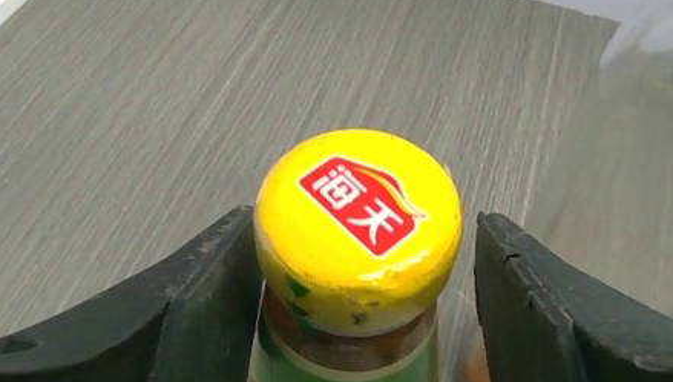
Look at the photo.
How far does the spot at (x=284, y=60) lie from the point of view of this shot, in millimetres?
393 millimetres
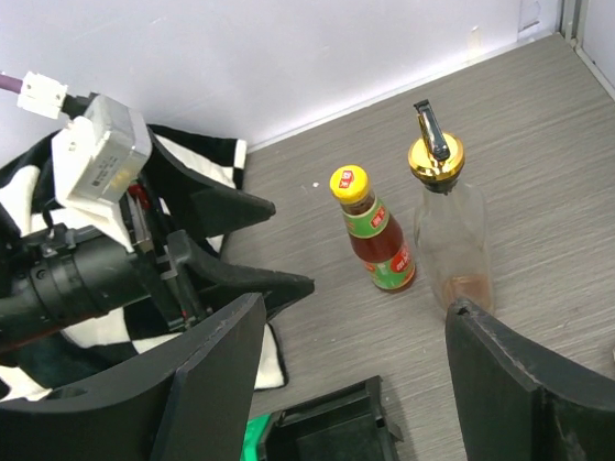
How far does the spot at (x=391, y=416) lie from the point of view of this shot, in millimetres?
469 millimetres
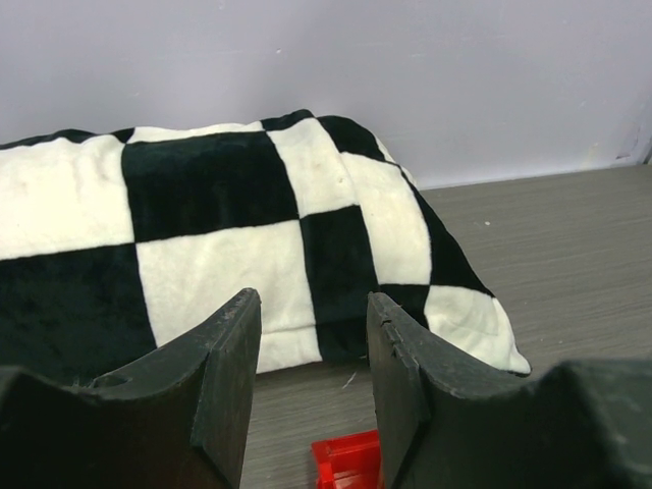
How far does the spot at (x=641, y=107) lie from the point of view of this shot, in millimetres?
778 millimetres
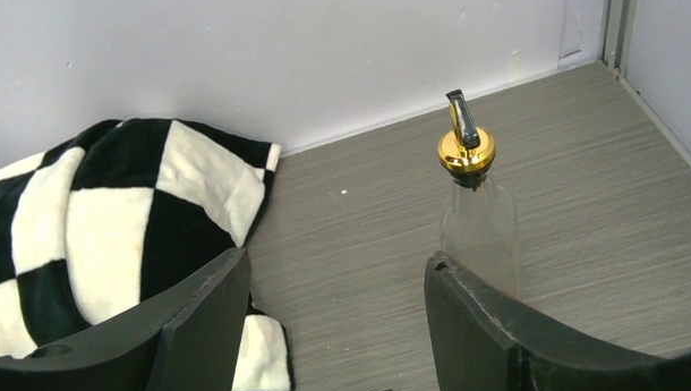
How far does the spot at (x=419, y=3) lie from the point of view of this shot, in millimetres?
632 millimetres
